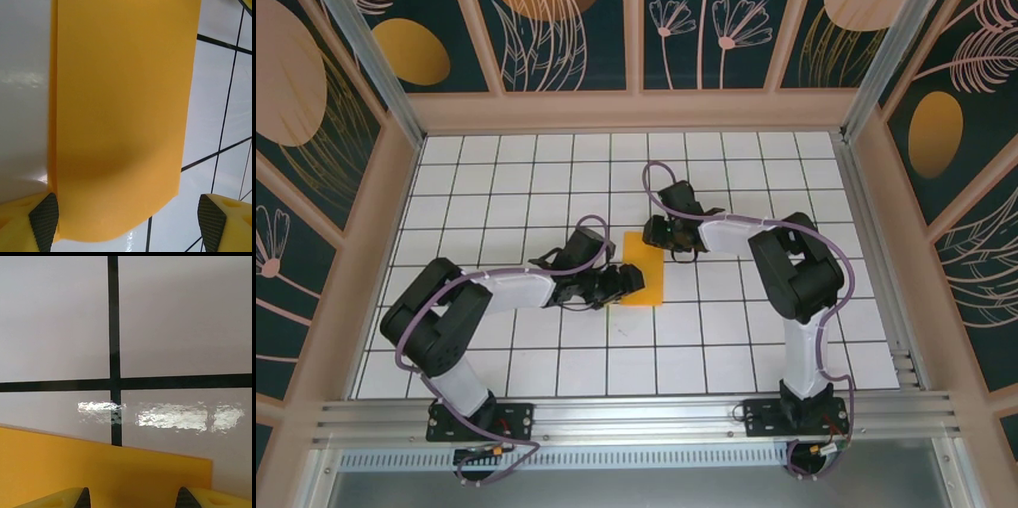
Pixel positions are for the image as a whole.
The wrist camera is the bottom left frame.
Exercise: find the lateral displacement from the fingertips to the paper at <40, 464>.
left: 3.7 centimetres

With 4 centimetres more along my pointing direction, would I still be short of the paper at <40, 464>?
no

